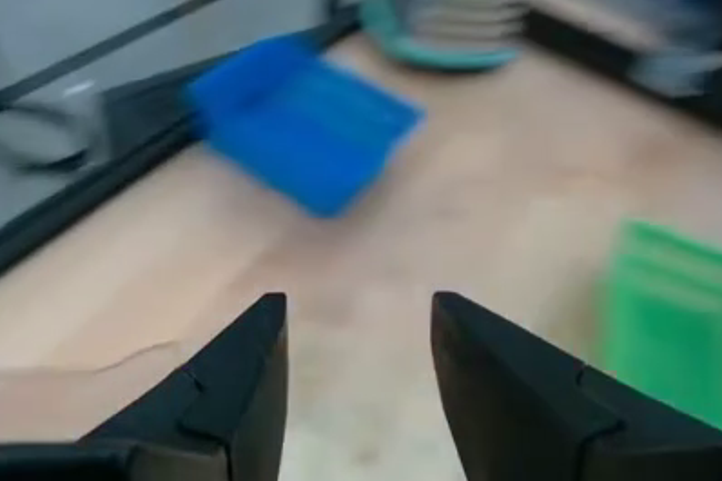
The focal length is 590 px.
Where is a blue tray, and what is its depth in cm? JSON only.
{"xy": [307, 127], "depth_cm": 51.9}
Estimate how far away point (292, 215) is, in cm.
45.3
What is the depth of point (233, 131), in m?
0.452
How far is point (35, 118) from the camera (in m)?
1.651
